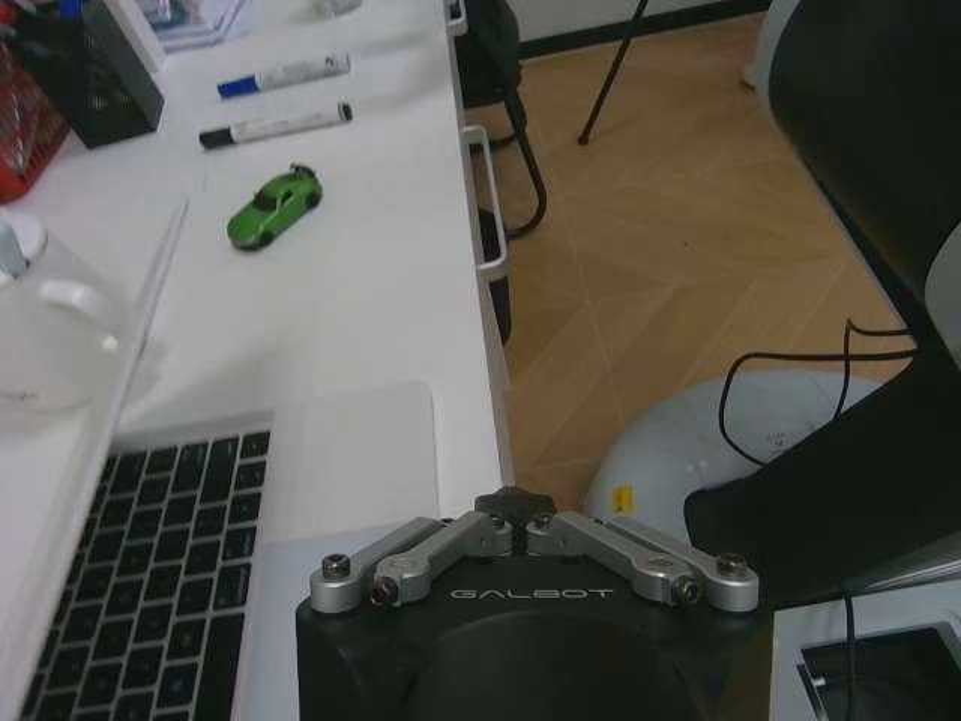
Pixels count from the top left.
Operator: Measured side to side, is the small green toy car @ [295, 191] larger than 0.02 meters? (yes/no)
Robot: yes
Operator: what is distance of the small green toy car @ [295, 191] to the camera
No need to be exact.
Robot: It's 0.45 meters away.
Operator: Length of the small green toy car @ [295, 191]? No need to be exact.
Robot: Roughly 0.08 meters at its longest.
